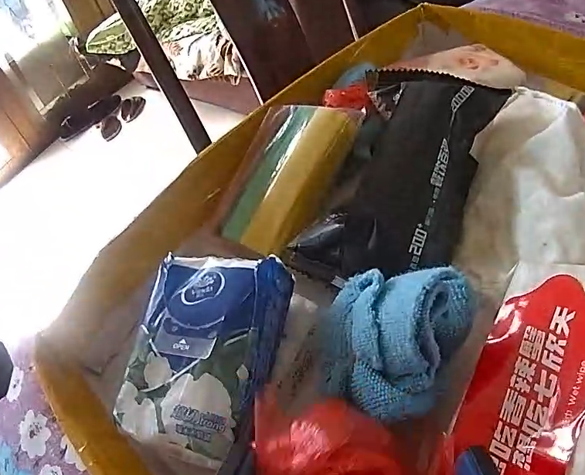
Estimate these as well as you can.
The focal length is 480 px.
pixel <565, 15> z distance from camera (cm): 34.8
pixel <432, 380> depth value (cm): 13.3
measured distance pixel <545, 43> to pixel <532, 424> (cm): 23.7
